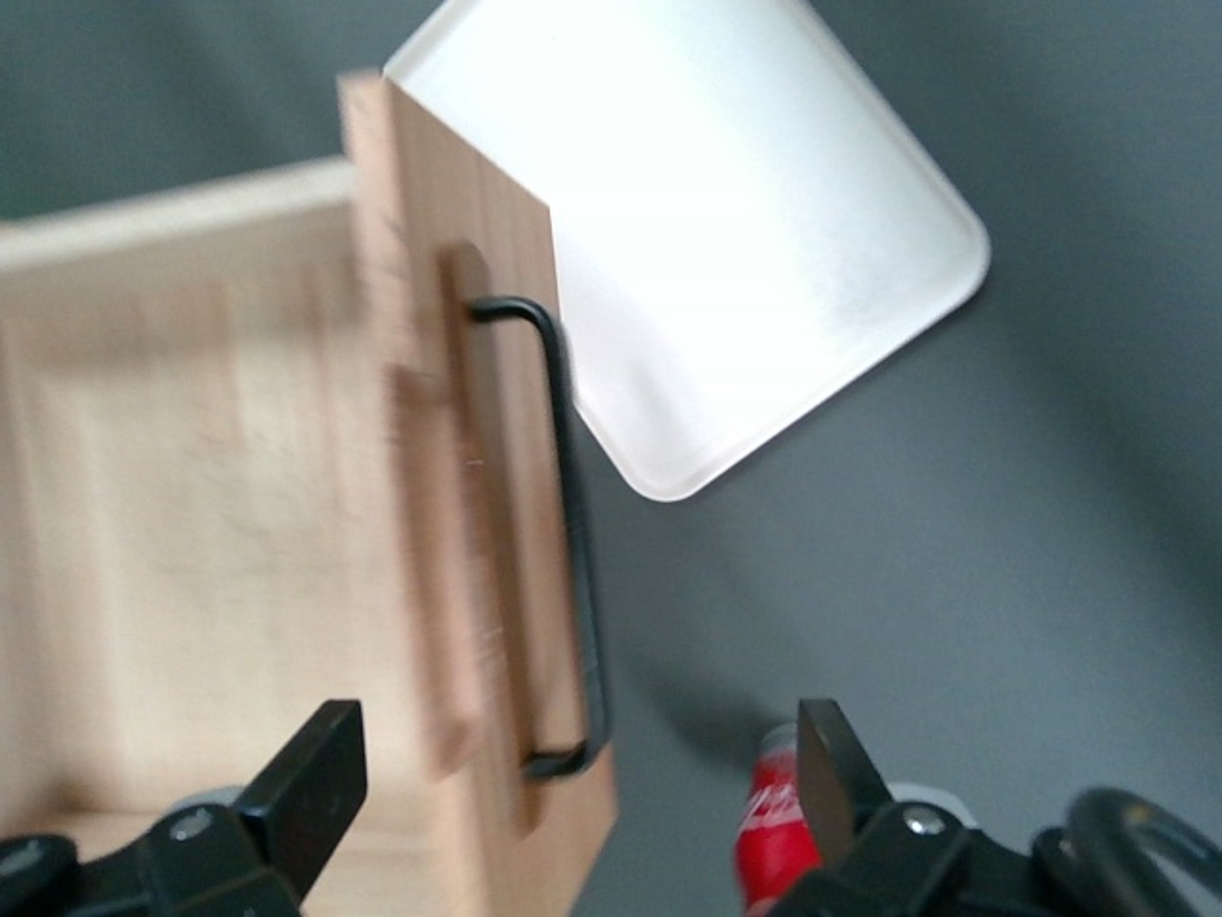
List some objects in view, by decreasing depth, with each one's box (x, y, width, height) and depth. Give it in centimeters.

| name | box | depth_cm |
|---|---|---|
| white tray | [386, 0, 603, 501] | 48.3 |
| red bottle | [735, 724, 86, 193] | 39.8 |
| wooden drawer | [0, 76, 615, 839] | 33.3 |

